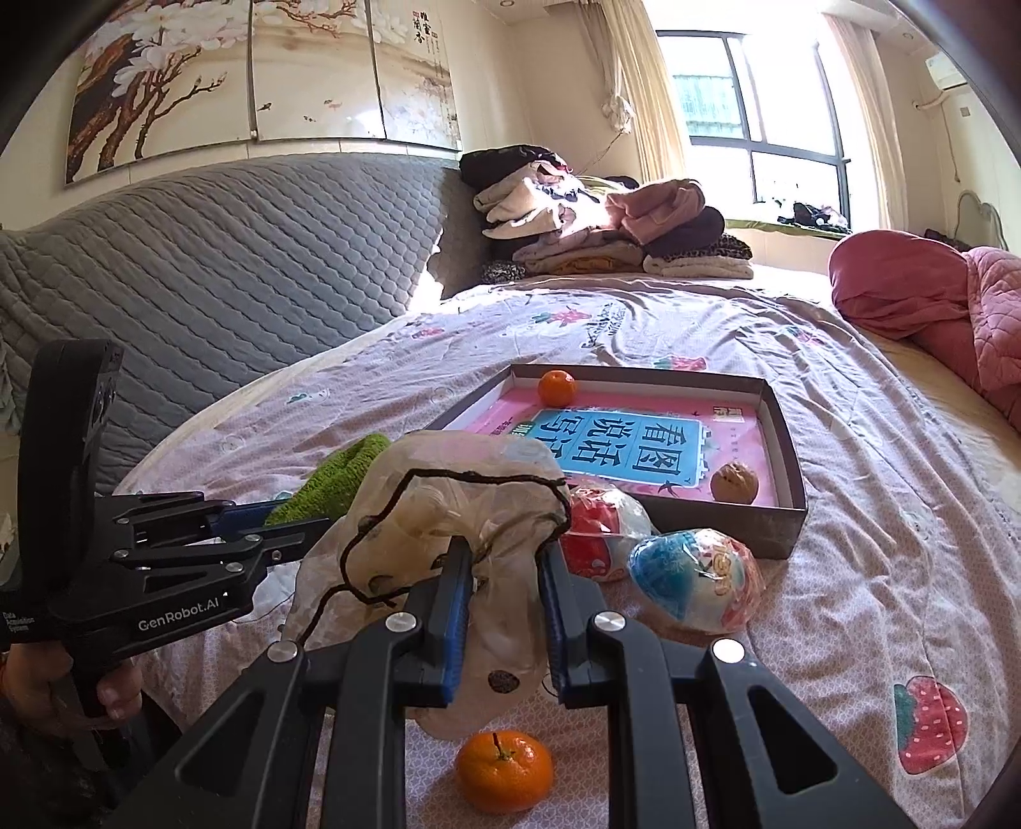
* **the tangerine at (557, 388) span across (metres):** 0.042
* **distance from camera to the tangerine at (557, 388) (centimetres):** 40.8
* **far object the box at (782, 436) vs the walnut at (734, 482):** box
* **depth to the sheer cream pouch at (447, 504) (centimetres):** 10.6
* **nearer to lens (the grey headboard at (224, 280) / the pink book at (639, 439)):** pink book
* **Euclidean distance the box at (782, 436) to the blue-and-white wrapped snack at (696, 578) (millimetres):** 199
